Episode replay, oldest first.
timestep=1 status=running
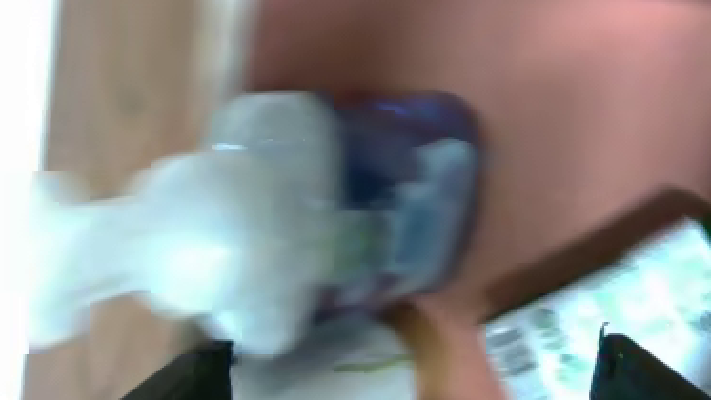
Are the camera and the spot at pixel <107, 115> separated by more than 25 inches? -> No.
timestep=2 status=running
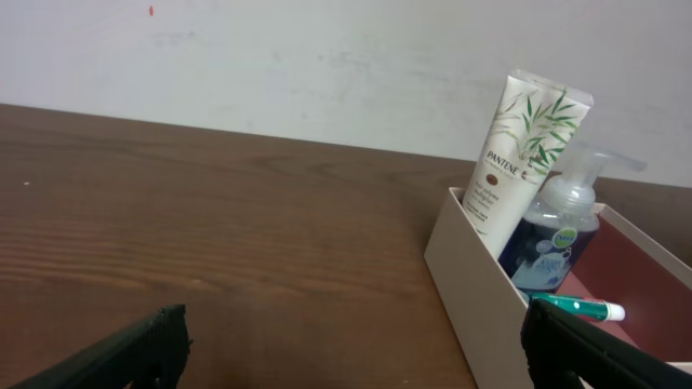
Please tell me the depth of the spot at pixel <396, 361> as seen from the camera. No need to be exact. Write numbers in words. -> Eleven inches.
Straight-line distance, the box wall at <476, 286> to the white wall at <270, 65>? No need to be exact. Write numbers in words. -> Seventeen inches.
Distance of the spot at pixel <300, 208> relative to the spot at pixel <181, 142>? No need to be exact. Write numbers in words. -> Nine inches.
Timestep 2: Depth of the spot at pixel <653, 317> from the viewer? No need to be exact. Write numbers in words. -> Thirteen inches.
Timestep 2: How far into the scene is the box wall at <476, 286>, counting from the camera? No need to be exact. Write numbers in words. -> Eleven inches.
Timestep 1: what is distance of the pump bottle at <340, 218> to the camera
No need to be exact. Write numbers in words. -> Seven inches.
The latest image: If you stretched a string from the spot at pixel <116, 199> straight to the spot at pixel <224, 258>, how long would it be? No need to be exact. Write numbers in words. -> Six inches.
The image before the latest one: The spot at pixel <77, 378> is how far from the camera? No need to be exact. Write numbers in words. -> Eighteen inches.
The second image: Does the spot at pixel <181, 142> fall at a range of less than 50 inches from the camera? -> Yes.
